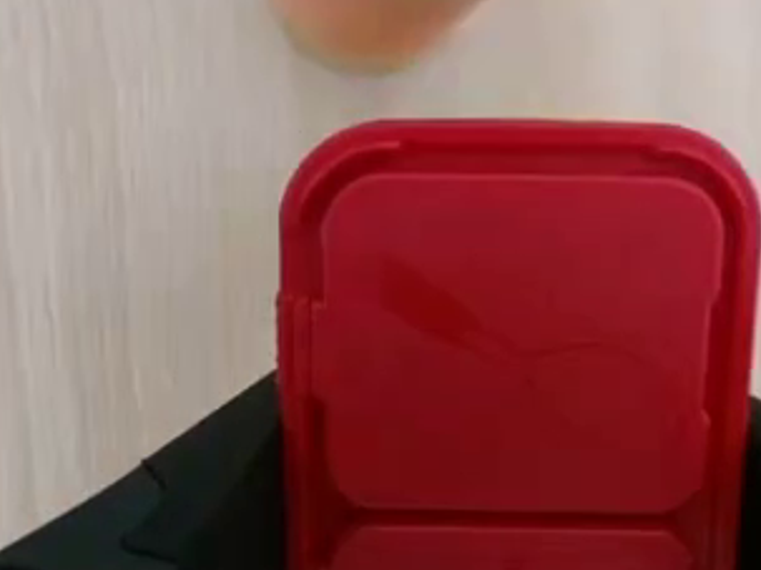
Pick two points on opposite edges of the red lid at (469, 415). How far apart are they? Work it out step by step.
Real size ≈ 4.7 cm
Edges: (282, 415), (747, 415)
Size in pixels = 747 - 282 = 465 px
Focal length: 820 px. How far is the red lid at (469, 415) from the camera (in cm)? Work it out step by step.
Depth = focal length * real size / size in pixels = 820 * 4.7 / 465 = 8.3 cm
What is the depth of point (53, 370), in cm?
18.5
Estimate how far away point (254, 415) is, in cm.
8.8
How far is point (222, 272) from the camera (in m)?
0.191
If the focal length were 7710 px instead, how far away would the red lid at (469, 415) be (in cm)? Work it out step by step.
Depth = focal length * real size / size in pixels = 7710 * 4.7 / 465 = 77.9 cm
